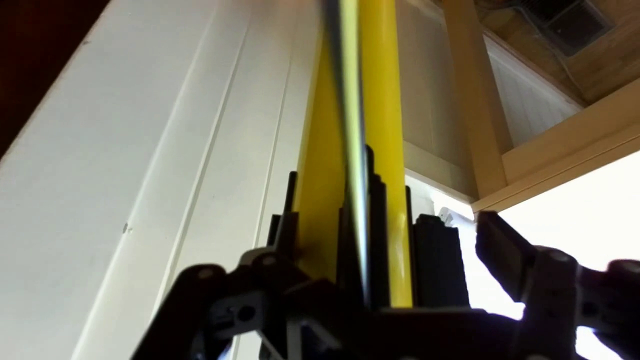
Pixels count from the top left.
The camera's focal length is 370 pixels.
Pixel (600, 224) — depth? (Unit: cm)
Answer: 50.5 cm
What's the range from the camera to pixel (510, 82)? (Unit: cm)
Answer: 104.3 cm
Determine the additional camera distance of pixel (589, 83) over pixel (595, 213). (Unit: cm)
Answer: 74.0 cm
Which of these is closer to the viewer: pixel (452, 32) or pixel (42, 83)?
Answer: Pixel (42, 83)
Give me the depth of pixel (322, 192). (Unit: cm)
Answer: 15.5 cm
